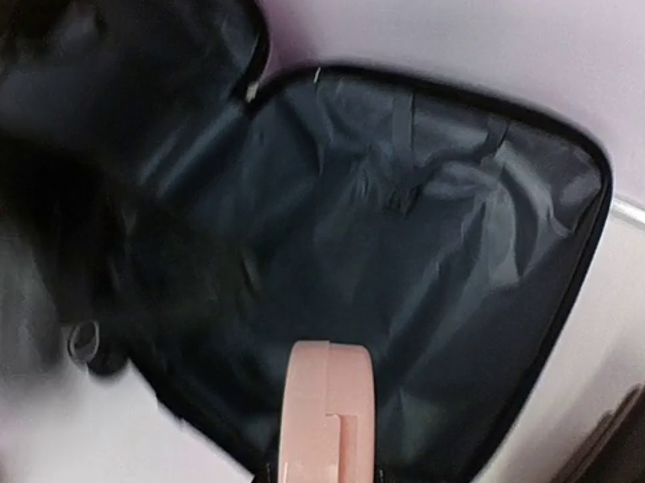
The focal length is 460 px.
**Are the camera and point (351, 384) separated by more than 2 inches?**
yes

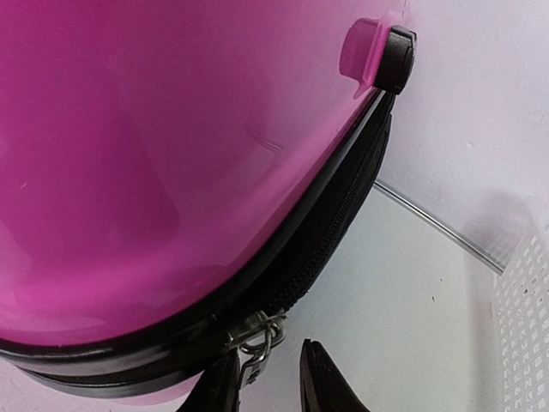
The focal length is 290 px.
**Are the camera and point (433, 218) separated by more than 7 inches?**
yes

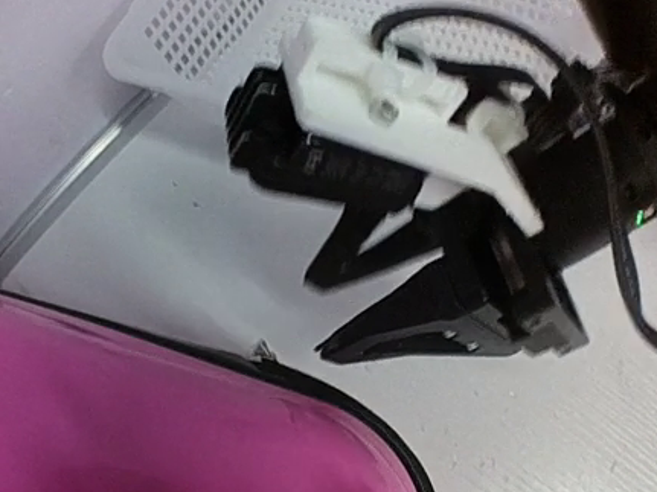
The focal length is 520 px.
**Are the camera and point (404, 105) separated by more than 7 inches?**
no

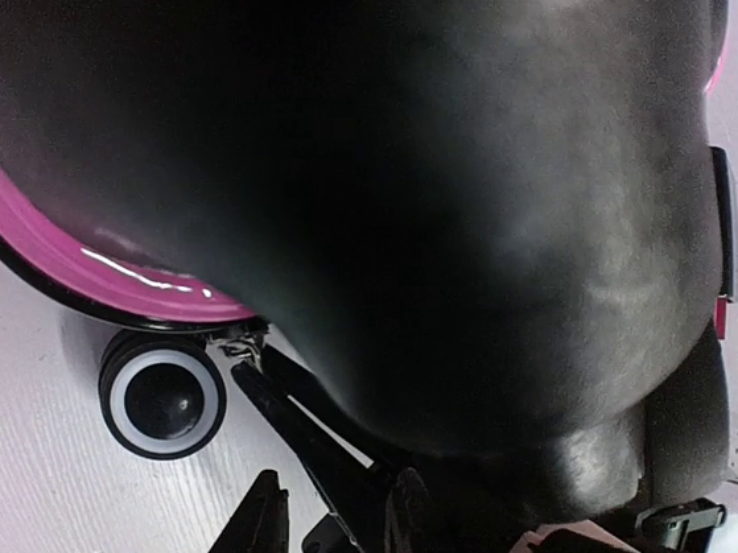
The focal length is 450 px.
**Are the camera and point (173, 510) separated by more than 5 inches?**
yes

